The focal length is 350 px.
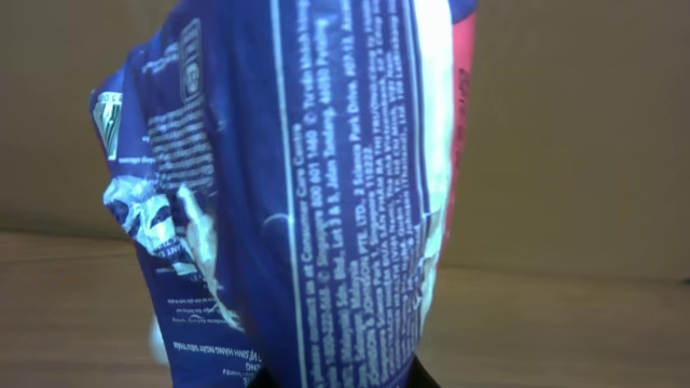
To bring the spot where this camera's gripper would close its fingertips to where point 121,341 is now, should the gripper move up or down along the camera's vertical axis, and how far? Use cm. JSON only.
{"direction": "down", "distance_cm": 14.0}

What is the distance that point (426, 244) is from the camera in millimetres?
64

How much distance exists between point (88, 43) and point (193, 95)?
1.063ft

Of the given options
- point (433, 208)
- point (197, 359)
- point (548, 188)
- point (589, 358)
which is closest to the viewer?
point (433, 208)

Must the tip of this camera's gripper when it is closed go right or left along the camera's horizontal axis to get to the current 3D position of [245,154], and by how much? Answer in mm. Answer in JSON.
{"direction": "left", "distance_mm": 16}

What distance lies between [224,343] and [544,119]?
0.373 meters

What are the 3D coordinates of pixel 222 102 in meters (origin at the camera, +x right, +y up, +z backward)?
(-0.021, 0.016, -0.062)

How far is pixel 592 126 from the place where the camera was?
1.189 feet

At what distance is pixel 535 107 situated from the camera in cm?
34.8

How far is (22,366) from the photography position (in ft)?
1.241

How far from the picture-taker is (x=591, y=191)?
0.435 meters

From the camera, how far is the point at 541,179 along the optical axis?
0.420 meters

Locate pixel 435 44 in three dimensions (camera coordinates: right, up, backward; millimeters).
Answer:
(16, 26, -60)

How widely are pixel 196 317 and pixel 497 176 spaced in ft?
1.292

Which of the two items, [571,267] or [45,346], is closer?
[45,346]

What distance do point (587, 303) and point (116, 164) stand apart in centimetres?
64.0

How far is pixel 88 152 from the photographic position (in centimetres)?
39.3

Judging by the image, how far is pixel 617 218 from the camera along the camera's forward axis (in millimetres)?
470

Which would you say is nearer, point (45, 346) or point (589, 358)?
point (45, 346)

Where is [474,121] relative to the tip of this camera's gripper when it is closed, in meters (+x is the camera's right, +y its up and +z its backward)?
(0.138, 0.108, -0.267)

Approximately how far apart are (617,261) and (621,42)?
0.392 m

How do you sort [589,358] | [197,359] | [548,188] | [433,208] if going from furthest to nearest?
[589,358] → [548,188] → [197,359] → [433,208]

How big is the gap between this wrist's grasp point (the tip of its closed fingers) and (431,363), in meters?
0.404

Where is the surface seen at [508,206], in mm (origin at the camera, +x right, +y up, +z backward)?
(218, -18, -455)

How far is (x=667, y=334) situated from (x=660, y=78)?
1.349 ft

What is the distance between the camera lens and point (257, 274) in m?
0.061

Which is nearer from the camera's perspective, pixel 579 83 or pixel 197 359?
pixel 197 359
